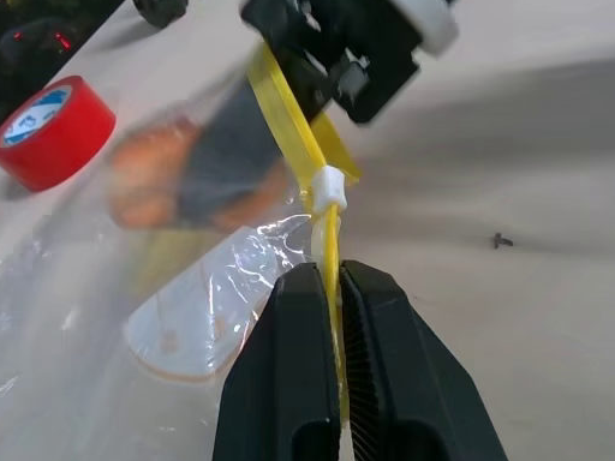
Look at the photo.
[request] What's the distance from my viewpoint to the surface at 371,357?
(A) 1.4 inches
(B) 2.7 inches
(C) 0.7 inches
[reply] B
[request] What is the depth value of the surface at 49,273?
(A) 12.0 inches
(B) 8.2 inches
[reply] A
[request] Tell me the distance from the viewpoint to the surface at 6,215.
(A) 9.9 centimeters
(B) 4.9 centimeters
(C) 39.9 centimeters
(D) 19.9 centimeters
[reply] C
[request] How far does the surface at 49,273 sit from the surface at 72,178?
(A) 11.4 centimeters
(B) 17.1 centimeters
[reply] A
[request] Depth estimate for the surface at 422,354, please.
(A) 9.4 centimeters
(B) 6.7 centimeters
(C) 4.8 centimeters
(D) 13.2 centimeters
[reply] B
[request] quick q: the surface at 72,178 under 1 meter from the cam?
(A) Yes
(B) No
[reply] A
